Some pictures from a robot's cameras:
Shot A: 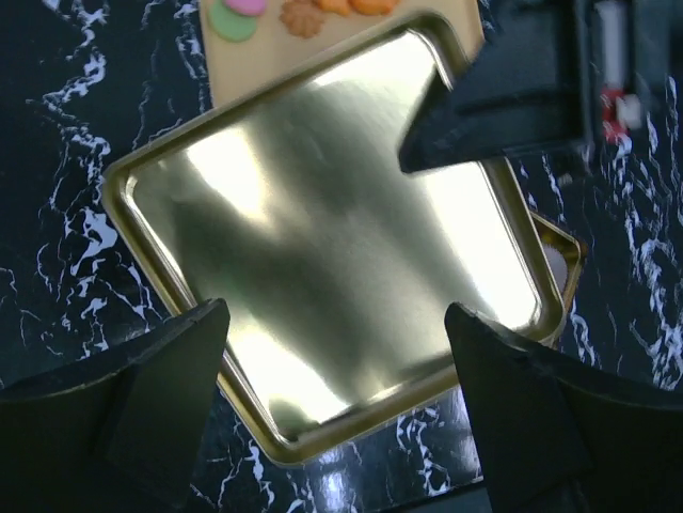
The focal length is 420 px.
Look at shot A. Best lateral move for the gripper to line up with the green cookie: left.
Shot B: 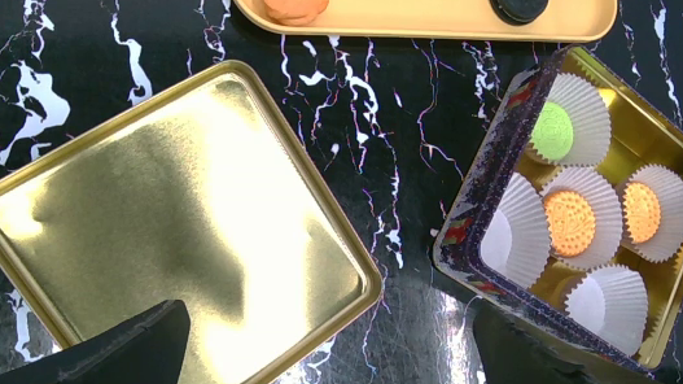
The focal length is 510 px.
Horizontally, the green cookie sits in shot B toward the right.
